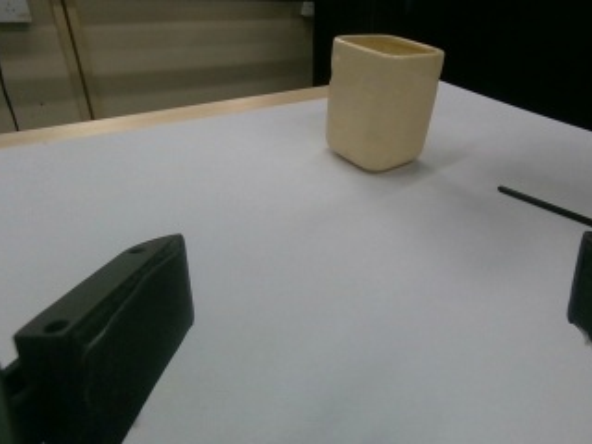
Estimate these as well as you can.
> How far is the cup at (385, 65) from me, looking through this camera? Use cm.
33.0
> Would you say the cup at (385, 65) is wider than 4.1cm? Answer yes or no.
yes
